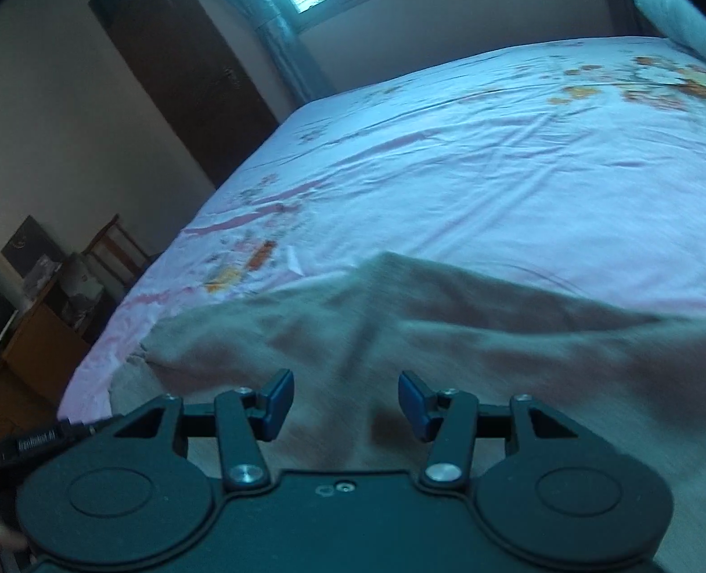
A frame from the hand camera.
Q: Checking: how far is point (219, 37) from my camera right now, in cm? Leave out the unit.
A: 137.0
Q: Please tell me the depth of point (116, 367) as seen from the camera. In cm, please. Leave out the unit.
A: 45.9
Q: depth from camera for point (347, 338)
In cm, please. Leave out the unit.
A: 24.2
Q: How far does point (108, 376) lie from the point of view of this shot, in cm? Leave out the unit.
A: 44.4
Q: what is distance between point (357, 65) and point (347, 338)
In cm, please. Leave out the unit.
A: 158.3
